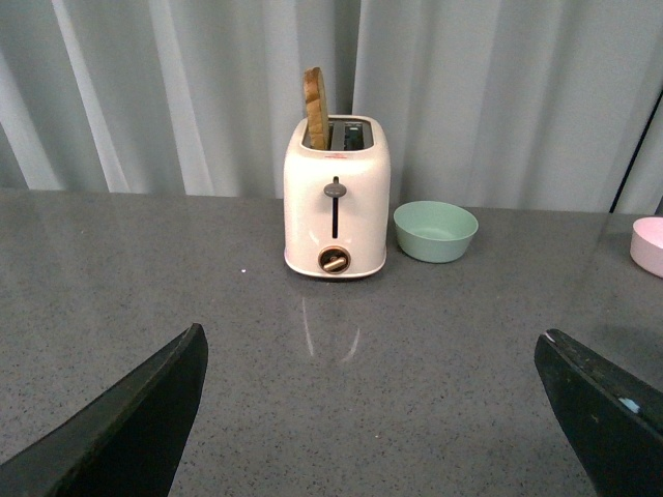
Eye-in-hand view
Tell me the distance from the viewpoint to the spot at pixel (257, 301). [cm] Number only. 50.4
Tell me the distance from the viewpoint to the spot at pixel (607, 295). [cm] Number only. 52.6
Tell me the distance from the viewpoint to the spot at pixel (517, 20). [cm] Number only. 58.0
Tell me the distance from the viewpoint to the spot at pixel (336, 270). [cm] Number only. 50.5
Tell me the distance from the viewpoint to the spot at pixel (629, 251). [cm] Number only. 61.8
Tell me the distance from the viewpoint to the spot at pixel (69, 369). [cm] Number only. 40.9
